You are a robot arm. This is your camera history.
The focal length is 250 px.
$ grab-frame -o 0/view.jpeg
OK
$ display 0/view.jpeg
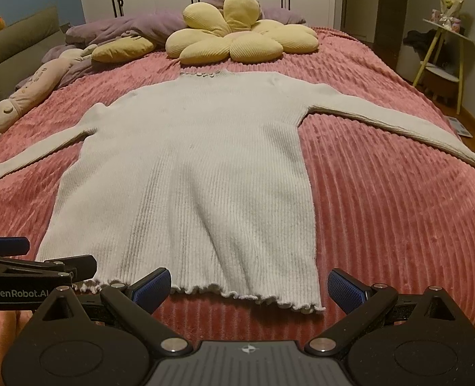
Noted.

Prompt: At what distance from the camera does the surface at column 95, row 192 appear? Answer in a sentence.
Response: The camera sees the surface at column 95, row 192 at a depth of 12.7 inches.

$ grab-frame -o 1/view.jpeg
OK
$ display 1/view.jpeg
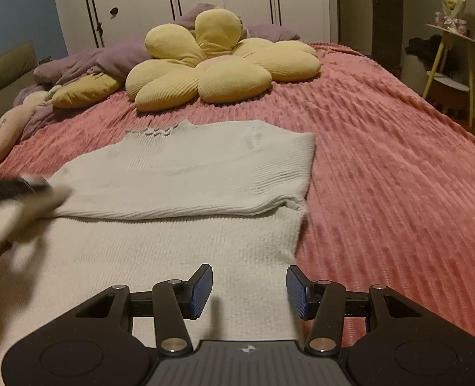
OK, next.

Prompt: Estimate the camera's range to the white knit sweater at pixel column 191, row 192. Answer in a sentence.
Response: The white knit sweater at pixel column 191, row 192 has a depth from the camera of 10.9 inches.

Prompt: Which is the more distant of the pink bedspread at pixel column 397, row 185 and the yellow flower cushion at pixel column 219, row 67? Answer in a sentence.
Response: Seen from the camera, of the pink bedspread at pixel column 397, row 185 and the yellow flower cushion at pixel column 219, row 67 the further one is the yellow flower cushion.

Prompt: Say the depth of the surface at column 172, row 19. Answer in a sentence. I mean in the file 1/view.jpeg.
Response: The surface at column 172, row 19 sits 68.8 inches from the camera.

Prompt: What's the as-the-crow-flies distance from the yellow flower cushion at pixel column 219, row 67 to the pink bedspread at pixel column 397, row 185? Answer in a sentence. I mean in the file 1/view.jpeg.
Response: The direct distance between the yellow flower cushion at pixel column 219, row 67 and the pink bedspread at pixel column 397, row 185 works out to 17.2 inches.

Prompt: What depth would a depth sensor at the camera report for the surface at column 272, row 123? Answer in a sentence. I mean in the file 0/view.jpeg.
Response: The scene depth at the surface at column 272, row 123 is 14.8 inches.

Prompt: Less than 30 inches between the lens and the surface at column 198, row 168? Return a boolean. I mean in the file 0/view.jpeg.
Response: True

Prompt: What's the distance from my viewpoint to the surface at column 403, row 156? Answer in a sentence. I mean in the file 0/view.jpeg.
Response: The scene depth at the surface at column 403, row 156 is 12.3 inches.

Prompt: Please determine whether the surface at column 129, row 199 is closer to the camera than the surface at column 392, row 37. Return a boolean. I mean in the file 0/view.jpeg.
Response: True

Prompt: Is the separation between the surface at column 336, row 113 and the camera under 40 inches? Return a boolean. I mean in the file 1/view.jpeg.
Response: True

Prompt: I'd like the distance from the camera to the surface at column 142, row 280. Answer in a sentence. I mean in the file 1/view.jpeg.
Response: The z-distance from the camera to the surface at column 142, row 280 is 7.7 inches.

